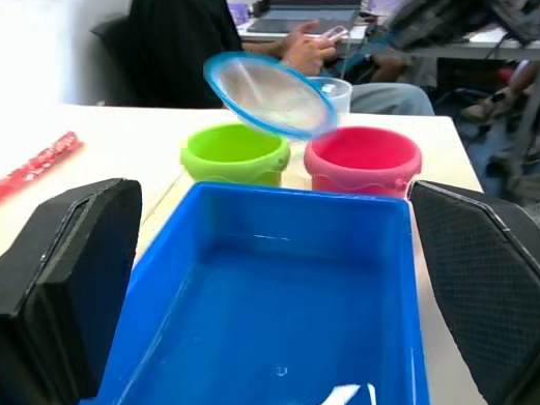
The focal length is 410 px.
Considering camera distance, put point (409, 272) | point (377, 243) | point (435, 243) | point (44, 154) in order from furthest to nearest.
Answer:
1. point (44, 154)
2. point (377, 243)
3. point (409, 272)
4. point (435, 243)

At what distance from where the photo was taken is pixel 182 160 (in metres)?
0.388

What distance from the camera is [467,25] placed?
30.6 cm

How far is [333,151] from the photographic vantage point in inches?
16.56

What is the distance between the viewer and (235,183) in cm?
36.9

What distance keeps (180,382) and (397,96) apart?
2.729 ft

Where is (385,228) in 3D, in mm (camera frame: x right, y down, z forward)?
(95, 22, 341)

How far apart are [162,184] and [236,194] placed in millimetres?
202

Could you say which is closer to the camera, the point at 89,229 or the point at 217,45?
the point at 89,229

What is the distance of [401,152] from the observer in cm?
40.4

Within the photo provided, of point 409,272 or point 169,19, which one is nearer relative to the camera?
point 409,272

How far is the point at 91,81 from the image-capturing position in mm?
1069

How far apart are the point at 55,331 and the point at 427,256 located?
0.249 ft

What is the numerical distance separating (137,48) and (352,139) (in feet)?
2.347

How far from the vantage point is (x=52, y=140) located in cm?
60.9

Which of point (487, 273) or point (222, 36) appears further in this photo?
point (222, 36)

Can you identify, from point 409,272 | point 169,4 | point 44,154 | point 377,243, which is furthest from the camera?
point 169,4

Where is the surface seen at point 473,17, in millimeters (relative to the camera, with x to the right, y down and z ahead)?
(147, -134, 301)

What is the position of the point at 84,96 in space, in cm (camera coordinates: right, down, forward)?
(-47.9, -27.3, 103.3)

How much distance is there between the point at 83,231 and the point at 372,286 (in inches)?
11.93

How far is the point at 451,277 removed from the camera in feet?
0.268

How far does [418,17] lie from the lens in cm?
31.9

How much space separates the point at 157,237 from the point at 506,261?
10.21 inches
